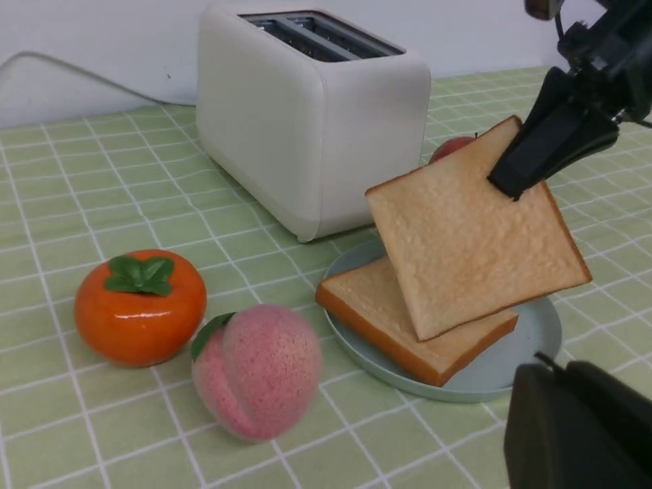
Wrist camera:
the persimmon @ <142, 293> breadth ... 7.8 centimeters
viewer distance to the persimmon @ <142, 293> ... 39.6 centimeters
